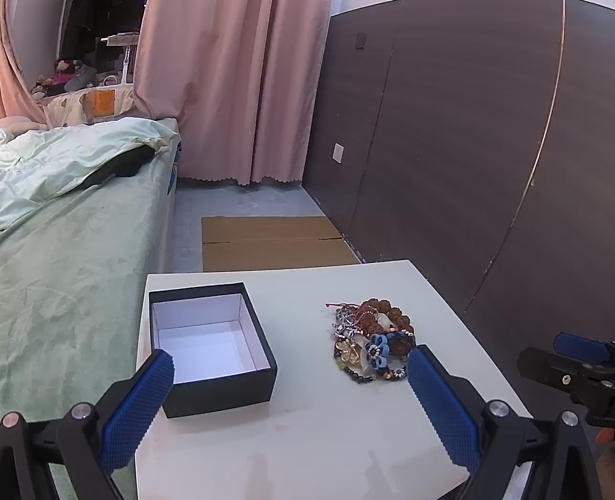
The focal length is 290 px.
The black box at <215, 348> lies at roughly 302 mm from the camera.
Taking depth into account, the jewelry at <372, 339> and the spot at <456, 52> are 940 mm apart.
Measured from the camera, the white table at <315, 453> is 222 mm away.
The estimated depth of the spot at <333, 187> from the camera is 1587 mm.
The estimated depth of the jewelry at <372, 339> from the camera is 320 mm.
